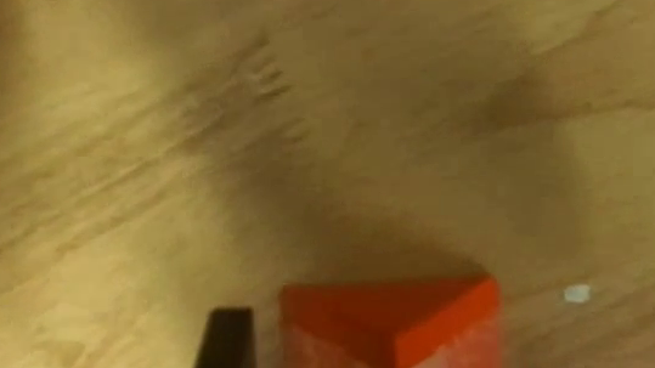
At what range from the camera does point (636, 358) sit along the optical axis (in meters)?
0.194

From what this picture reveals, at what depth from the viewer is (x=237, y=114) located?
193 millimetres

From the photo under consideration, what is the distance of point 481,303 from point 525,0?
6.3cm

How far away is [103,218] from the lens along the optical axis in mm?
197

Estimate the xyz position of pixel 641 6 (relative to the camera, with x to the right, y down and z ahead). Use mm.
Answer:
(64, -36, 186)

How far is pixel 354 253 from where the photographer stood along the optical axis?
195mm

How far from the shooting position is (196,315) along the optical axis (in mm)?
198

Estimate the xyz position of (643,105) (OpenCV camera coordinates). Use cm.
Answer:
(6.6, -1.6, 18.9)

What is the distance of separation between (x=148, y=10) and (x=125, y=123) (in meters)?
0.024

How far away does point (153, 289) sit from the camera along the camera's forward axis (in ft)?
0.651

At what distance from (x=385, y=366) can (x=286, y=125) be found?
5.8 cm

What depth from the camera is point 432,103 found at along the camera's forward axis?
19.1 centimetres

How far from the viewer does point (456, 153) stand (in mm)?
192

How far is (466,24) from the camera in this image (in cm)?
18.9

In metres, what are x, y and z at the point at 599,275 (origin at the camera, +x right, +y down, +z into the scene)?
(0.059, 0.020, 0.193)

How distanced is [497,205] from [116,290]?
0.283 feet

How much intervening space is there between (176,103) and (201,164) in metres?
0.014
